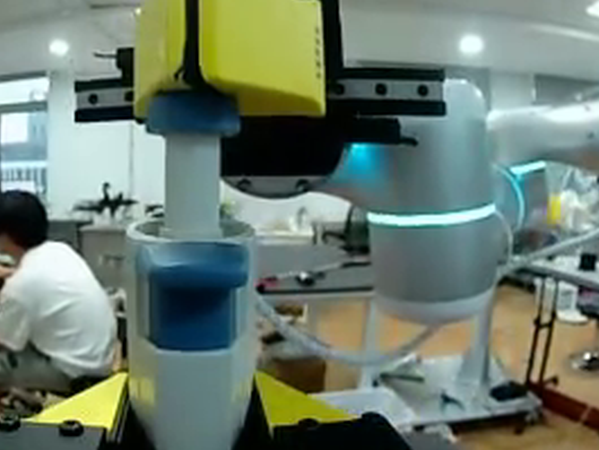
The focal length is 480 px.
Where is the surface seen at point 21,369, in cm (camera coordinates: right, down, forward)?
(-99.6, 56.1, 150.4)

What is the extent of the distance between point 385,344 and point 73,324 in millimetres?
2425

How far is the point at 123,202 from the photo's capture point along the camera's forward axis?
4.382 metres

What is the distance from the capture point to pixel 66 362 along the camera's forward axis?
1534 mm

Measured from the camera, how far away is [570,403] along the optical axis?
2.122 metres

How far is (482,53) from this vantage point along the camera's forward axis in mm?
4890

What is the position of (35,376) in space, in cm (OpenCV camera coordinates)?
(-94.7, 58.5, 152.1)

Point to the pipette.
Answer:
[186, 381]

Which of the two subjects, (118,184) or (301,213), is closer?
(301,213)

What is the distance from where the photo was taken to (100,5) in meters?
3.409

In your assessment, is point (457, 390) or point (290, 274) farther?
point (457, 390)

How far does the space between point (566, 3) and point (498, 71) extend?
7.072 ft

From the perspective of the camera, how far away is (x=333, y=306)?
168.96 inches

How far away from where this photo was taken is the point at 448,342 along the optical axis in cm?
347.5

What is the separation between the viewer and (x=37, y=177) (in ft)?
16.186

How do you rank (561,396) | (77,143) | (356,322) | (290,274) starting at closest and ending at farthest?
(290,274), (561,396), (356,322), (77,143)

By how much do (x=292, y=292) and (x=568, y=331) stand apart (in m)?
2.959

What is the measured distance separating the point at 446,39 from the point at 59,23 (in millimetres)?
3681
